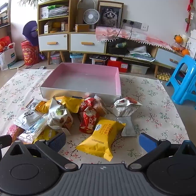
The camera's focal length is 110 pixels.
Operator: Estimate, in the real 3D scene, the distance from the yellow packet at (101, 138) to the pink box at (82, 78). Measure in m.
Robot: 0.301 meters
Operator: Based on this photo, what's the distance between the spot at (73, 28) and the spot at (124, 30)? Measure in m.
Robot: 0.532 meters
Operator: distance camera the pink box at (82, 78)
Measure in m.
Robot: 0.449 meters
